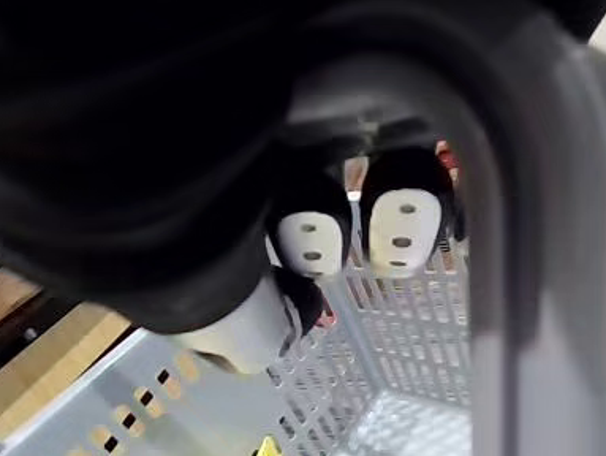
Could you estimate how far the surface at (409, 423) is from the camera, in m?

roughly 0.358 m

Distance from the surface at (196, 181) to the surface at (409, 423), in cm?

roughly 35.0 cm

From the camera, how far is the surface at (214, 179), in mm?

roughly 65 mm

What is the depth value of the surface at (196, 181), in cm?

roughly 6.3 cm

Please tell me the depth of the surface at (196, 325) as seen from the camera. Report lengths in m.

roughly 0.085 m

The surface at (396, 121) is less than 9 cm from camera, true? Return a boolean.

true

